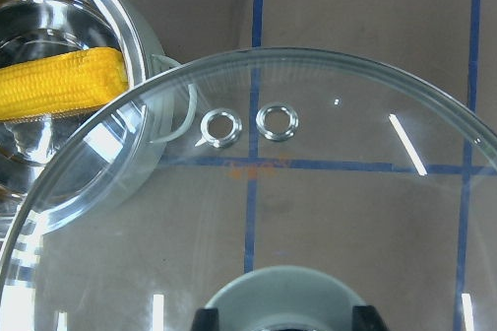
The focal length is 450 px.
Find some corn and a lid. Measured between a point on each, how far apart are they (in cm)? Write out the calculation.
Corn: pixel (65, 84), depth ≈ 38.7 cm
Lid: pixel (428, 195), depth ≈ 45.3 cm
Gap across the image ≈ 34.9 cm
Depth gap = 45.3 - 38.7 = 6.6 cm
Straight-line distance = sqrt(gap across the image^2 + depth gap^2) = sqrt(34.9^2 + 6.6^2) = 35.5 cm
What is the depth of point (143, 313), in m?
0.227
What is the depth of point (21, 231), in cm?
19.4
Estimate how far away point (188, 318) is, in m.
0.238
